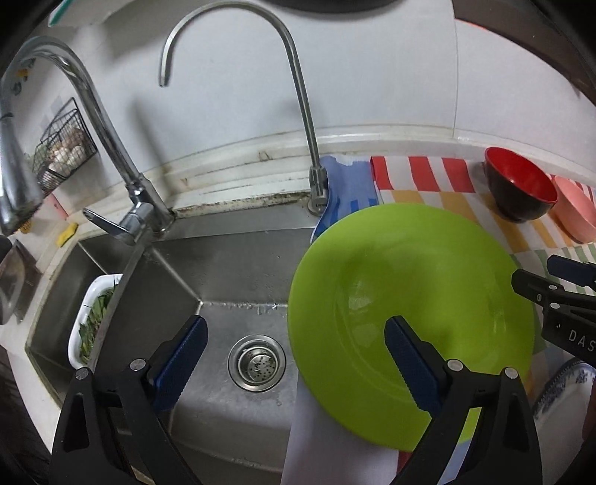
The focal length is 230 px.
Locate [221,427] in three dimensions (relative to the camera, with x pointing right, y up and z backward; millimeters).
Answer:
(-119, -281, -278)

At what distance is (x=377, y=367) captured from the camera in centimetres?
12.8

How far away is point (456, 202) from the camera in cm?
21.7

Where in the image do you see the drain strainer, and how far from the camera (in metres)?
(257, 363), 0.352 metres

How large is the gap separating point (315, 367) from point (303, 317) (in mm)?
35

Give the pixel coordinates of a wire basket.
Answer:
[63,146]

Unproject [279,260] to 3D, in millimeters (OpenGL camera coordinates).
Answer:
(-21, -9, -309)

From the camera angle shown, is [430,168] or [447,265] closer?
[447,265]

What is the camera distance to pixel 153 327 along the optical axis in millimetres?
307

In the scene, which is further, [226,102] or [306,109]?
[226,102]

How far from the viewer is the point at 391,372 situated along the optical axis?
124 mm

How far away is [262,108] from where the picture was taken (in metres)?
0.26

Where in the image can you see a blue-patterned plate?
[559, 388]

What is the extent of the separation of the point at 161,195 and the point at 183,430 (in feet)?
1.39

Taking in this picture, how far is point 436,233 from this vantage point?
7.10 inches

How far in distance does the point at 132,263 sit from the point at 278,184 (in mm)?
255

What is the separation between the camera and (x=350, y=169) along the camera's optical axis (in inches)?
10.80

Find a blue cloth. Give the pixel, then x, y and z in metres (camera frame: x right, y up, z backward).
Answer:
(346, 183), at (0.063, 0.085, -0.265)

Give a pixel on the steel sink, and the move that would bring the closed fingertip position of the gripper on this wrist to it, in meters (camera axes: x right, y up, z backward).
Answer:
(231,269), offset (-0.097, 0.011, -0.208)

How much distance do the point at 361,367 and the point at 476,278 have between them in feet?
0.41

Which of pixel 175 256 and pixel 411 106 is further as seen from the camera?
pixel 175 256

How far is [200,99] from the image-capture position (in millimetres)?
247

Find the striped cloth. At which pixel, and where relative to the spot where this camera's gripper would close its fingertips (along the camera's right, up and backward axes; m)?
[447,175], offset (0.199, 0.136, -0.108)
